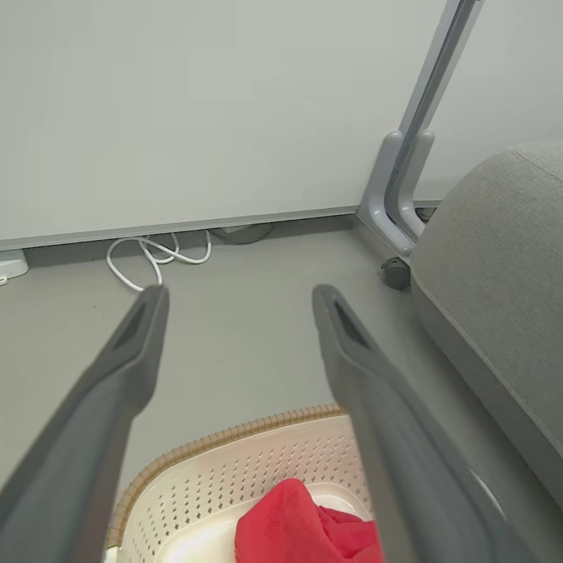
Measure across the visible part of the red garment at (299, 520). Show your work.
Actual span ≈ 12.7 cm
Endpoints: (238, 520), (362, 520)
Apparent span = 362 - 238 = 124 px
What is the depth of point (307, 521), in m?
0.352
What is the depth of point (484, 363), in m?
0.476
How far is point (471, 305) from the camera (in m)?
0.488
